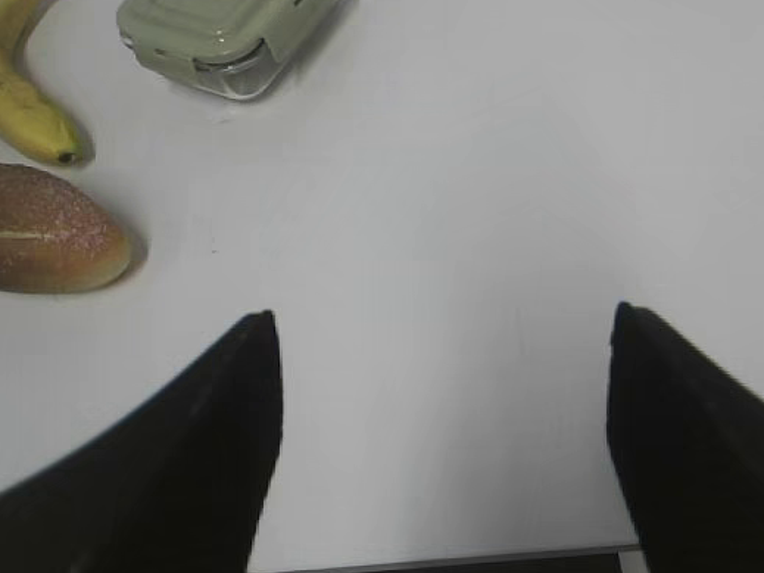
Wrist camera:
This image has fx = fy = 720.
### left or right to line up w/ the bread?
Left.

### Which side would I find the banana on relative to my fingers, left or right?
Left.

